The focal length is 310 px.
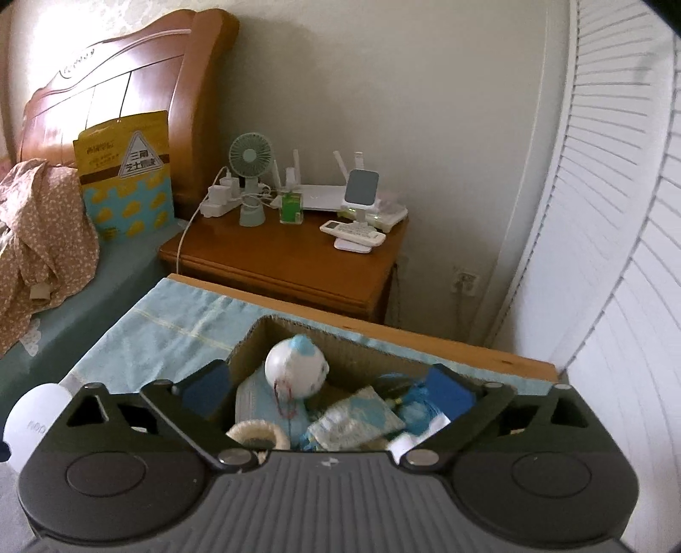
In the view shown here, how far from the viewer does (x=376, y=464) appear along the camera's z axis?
0.179ft

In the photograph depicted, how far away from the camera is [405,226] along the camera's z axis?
0.76 meters

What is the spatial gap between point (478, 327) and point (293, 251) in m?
0.63

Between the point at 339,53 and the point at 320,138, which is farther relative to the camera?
the point at 320,138

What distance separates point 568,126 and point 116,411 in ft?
2.63

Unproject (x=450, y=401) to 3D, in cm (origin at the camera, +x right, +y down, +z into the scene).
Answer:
(4.5, 4.0, 10.3)

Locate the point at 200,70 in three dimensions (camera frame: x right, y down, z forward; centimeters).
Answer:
(-32.7, -56.8, 61.6)

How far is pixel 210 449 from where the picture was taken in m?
0.06

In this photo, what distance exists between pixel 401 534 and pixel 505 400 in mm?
55

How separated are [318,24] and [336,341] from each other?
30.66 inches

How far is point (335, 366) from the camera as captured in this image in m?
0.28

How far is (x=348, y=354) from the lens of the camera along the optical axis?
0.27 metres

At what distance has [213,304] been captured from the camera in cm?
39.6

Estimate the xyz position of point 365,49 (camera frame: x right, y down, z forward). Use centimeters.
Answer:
(9.2, -58.3, 58.9)

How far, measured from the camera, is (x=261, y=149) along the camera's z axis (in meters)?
0.63

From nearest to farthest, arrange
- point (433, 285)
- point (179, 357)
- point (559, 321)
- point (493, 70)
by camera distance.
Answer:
point (179, 357) < point (559, 321) < point (493, 70) < point (433, 285)

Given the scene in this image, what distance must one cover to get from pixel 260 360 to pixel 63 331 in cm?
48.6

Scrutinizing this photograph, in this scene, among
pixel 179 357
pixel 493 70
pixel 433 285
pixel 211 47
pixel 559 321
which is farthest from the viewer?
pixel 433 285

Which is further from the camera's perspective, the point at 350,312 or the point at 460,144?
the point at 460,144

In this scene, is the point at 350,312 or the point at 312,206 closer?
the point at 350,312

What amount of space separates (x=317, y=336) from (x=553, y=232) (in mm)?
573

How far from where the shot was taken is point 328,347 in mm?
269

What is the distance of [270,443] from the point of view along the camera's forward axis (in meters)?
0.20
